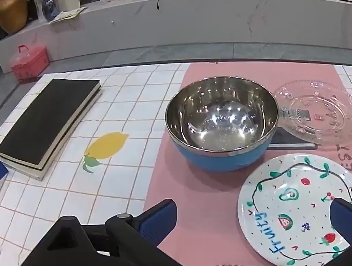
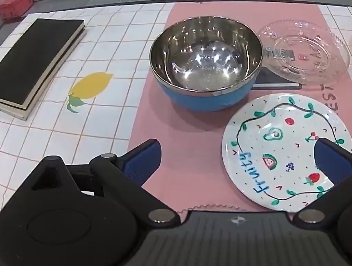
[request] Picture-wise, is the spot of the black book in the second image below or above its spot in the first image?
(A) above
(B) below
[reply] A
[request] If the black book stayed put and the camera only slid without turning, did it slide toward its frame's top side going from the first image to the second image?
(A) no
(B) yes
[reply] A
